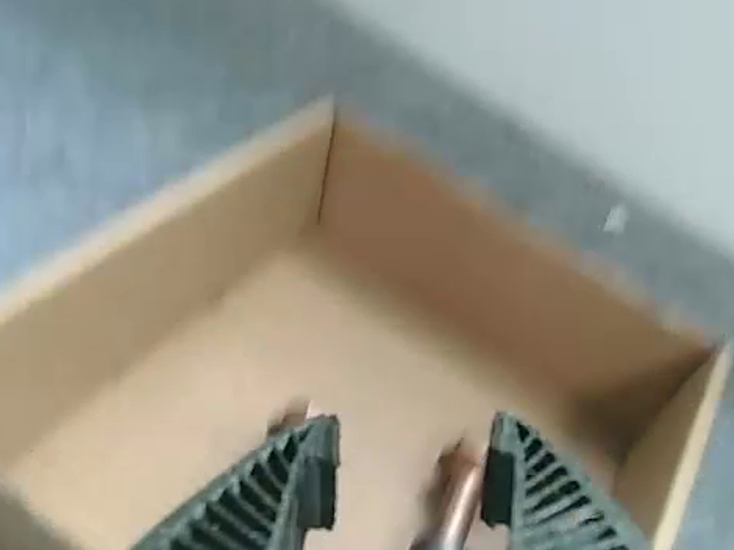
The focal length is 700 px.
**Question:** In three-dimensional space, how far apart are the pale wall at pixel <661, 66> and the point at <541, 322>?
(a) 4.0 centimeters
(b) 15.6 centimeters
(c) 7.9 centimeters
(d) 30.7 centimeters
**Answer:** b

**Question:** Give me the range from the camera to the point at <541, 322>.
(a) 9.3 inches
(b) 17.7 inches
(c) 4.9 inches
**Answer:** a

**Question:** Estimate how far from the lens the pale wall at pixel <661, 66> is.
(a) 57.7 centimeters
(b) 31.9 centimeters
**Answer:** b

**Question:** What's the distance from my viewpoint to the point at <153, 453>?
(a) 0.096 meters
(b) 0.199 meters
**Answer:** b

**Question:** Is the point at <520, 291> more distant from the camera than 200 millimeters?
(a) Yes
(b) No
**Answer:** a

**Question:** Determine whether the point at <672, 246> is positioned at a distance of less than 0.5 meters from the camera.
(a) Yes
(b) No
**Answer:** a

